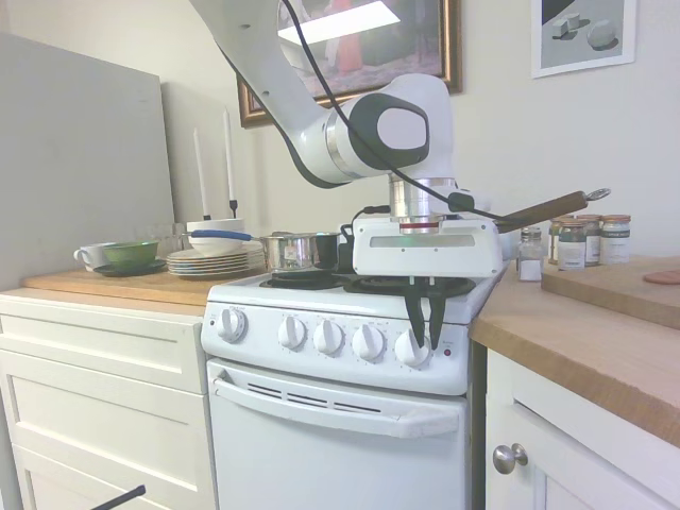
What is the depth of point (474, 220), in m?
0.501
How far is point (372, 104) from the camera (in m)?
0.450
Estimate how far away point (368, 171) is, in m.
0.475
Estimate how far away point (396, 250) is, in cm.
56.2
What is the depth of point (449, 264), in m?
0.529
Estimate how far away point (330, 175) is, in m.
0.526
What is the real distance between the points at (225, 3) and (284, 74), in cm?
12.8
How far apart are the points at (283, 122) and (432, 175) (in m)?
0.199
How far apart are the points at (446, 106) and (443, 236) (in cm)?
15.9
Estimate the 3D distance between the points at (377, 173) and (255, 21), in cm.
19.9
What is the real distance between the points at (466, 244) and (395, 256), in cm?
9.4
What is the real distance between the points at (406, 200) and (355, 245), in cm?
10.8
